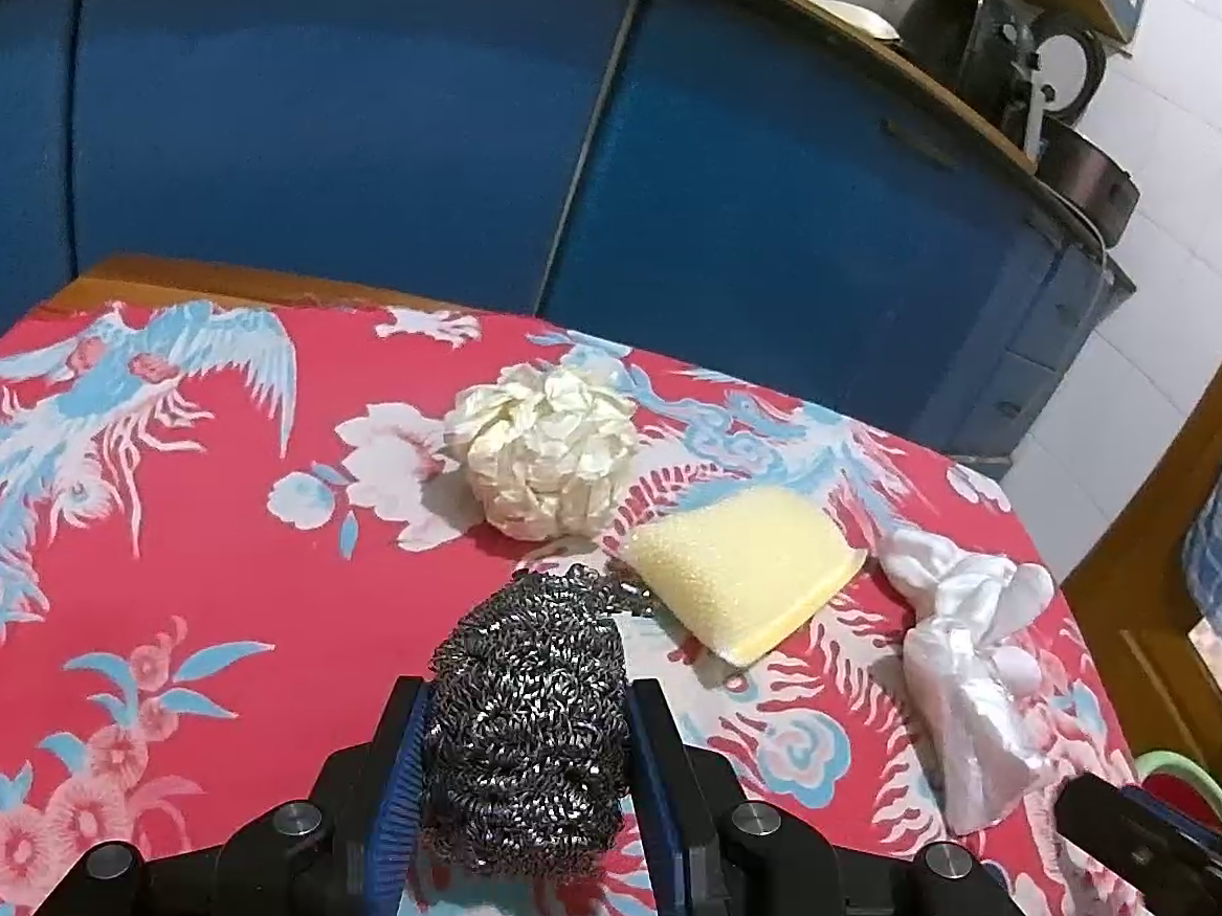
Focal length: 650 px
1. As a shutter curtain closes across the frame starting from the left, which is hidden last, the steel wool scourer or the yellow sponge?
the yellow sponge
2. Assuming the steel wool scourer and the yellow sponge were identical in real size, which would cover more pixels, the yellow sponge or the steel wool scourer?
the steel wool scourer
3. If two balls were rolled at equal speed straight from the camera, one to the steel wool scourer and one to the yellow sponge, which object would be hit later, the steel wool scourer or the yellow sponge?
the yellow sponge
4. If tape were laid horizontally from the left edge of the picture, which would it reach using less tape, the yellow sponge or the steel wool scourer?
the steel wool scourer
